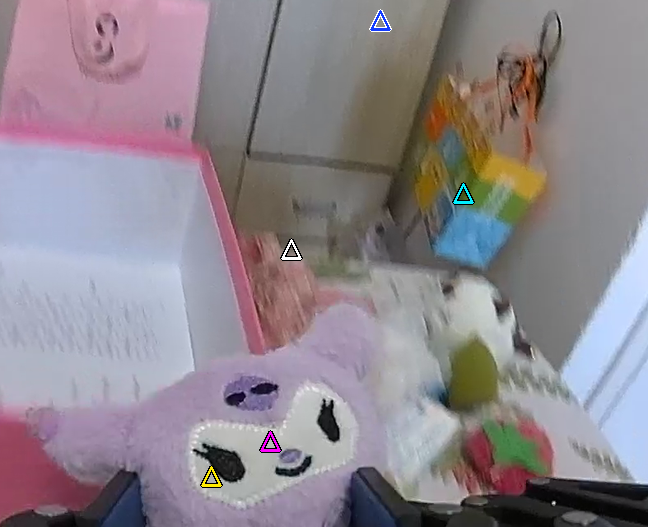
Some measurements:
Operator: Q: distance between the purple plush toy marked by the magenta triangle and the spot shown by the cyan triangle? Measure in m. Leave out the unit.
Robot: 0.809
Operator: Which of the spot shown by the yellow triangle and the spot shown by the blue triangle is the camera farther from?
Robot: spot shown by the blue triangle
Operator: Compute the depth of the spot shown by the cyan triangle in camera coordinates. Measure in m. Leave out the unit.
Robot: 0.908
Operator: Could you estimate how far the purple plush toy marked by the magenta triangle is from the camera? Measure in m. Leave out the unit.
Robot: 0.146
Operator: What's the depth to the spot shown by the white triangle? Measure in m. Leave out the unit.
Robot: 1.373
